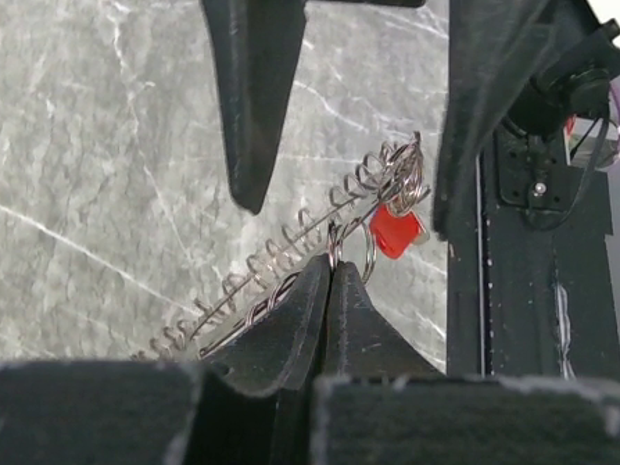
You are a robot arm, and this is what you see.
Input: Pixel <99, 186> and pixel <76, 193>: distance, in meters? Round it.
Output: 0.02 m
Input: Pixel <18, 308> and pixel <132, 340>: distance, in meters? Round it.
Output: 0.09 m
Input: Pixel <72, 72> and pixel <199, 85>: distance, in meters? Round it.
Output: 0.11 m
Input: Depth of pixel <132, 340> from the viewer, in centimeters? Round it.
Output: 42 cm
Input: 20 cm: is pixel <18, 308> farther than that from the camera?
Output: yes
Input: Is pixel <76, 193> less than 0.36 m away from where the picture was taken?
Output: no
